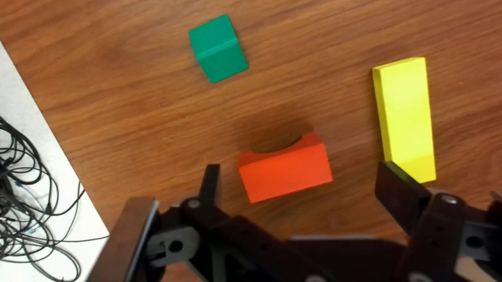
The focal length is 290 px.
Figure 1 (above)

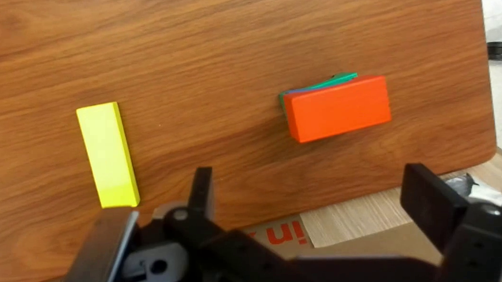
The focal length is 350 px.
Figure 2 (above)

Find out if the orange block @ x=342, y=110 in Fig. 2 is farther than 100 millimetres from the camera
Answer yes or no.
Yes
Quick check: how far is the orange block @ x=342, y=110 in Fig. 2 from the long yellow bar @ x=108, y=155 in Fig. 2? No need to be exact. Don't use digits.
One hundred eighty-nine millimetres
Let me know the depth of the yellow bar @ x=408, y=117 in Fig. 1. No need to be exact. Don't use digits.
One hundred ninety-eight millimetres
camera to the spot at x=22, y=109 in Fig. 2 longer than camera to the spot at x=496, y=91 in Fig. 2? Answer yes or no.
No
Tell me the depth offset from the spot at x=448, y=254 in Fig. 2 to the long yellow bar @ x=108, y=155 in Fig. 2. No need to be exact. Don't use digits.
One hundred ninety-nine millimetres
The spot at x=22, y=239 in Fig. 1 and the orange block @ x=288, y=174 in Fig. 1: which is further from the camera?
The spot at x=22, y=239 in Fig. 1
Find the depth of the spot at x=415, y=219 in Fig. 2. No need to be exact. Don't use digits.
One hundred forty-nine millimetres
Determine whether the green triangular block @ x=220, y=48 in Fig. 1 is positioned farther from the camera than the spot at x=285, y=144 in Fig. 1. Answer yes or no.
No
